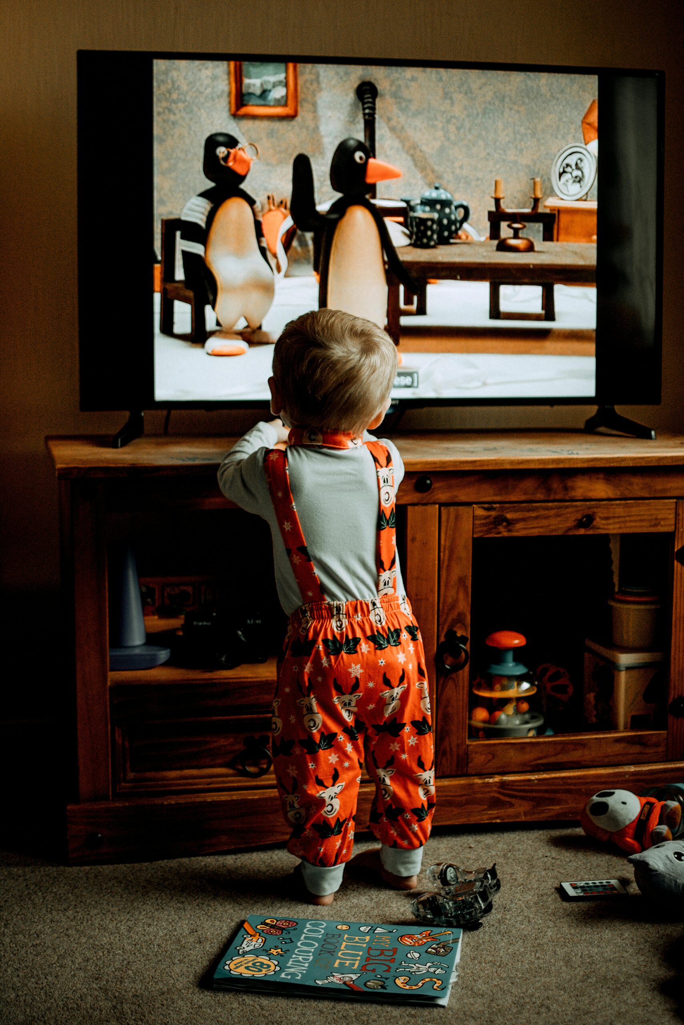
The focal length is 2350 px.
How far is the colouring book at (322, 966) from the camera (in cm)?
303.9
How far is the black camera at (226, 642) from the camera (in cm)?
337.8
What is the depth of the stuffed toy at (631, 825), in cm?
331.3
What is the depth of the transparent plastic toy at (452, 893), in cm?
315.0
